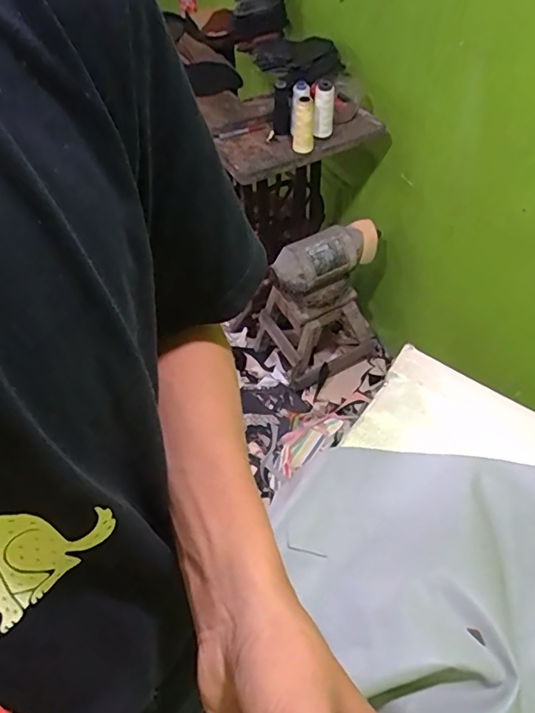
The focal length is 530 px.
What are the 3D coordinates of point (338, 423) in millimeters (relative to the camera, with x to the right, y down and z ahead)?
(201, 191, 1501)

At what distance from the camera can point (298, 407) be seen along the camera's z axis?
156.1 cm

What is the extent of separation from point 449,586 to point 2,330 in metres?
0.53

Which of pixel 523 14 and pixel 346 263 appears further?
pixel 346 263

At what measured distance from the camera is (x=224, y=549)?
0.28 m

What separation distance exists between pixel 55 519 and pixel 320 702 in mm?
144

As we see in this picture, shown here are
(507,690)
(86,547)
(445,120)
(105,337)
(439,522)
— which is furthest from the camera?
(445,120)

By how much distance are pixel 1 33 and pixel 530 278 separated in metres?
1.14

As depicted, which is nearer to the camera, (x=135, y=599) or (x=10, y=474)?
(x=10, y=474)

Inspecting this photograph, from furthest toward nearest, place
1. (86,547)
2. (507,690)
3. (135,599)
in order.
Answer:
(507,690), (135,599), (86,547)

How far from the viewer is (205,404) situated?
0.36 meters

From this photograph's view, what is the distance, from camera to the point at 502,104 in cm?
102.0

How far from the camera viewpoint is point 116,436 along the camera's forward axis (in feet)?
0.89

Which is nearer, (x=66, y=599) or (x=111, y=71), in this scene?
(x=111, y=71)

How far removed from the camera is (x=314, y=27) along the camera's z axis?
138.3 cm

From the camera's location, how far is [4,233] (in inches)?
7.73

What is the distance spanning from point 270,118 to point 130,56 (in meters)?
1.05

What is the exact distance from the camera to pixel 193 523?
0.30 metres

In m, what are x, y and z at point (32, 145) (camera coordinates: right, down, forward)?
(-0.092, -0.083, 0.207)

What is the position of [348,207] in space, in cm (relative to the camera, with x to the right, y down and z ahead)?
(23.6, -43.3, 153.8)

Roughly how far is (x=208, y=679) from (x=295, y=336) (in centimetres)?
126.7

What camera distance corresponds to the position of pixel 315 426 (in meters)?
1.47
